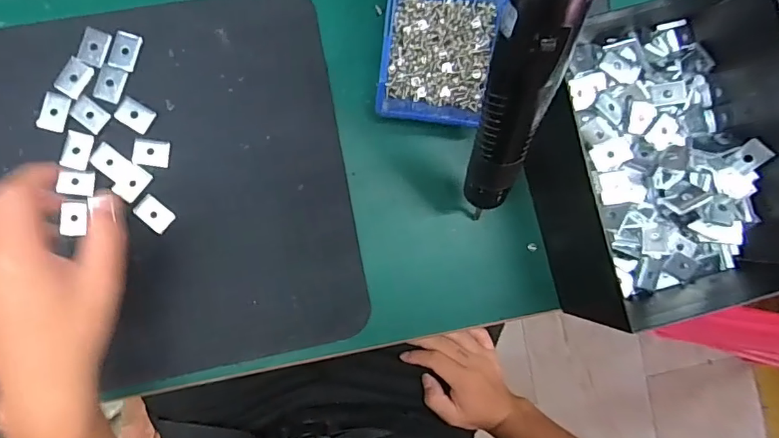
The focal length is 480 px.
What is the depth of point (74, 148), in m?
0.383
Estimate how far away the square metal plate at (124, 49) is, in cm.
38.9
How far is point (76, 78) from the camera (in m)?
0.383
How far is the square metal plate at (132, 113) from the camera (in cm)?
39.1
